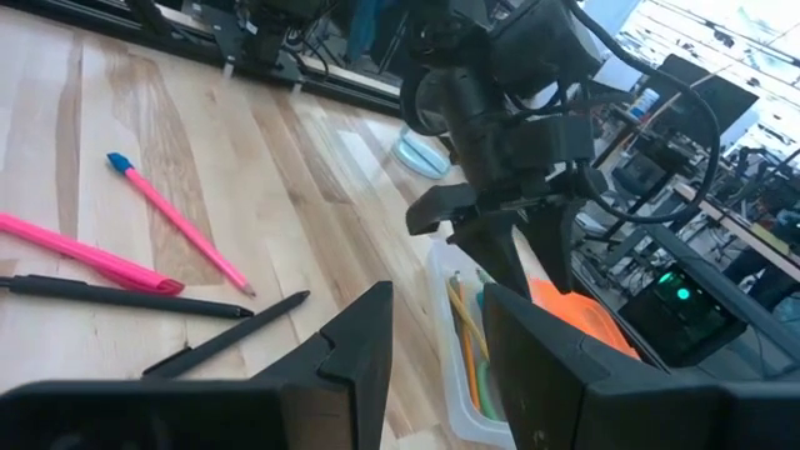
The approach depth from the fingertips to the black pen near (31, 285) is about 11.1cm.
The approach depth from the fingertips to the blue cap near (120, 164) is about 24.0cm.
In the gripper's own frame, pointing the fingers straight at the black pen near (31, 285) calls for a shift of 22.6cm to the left and 5.8cm down.
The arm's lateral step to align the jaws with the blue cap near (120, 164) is 24.7cm to the left.
